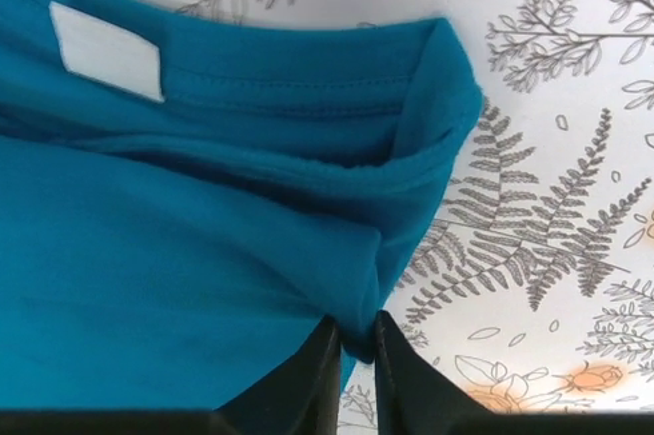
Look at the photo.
From the camera's point of view, which is nearer: the white neck label at column 99, row 51 or the teal-blue t-shirt at column 140, row 254?
Answer: The white neck label
Roughly how long would you say the white neck label at column 99, row 51 is, in millimetres?
Answer: 27 millimeters
